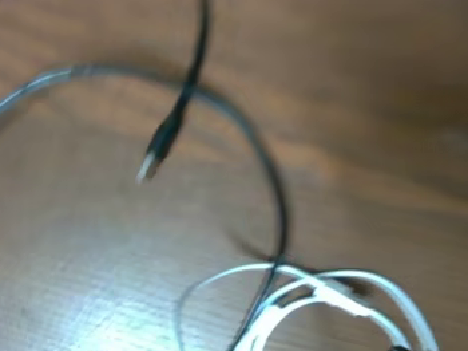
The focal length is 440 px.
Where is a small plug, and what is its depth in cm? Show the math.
Pixel: (166, 134)
Endpoints: (144, 180), (176, 111)
Apparent span = √((176 − 144)² + (180 − 111)²) = 76 px
Physical span ≈ 4.2 cm
Distance from the camera = focal length × physical span ÷ apparent span = 440 × 4.2 ÷ 76 = 24.3 cm
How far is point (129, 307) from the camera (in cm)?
24.9
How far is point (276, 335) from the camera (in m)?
0.242
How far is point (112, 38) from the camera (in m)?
0.243
